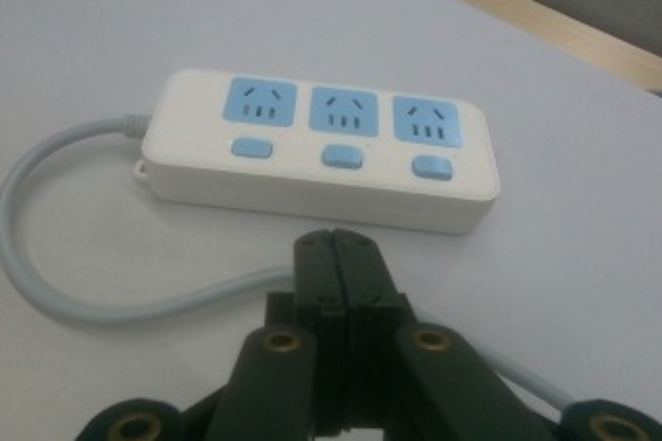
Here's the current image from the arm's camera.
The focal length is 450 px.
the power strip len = 165 millimeters.
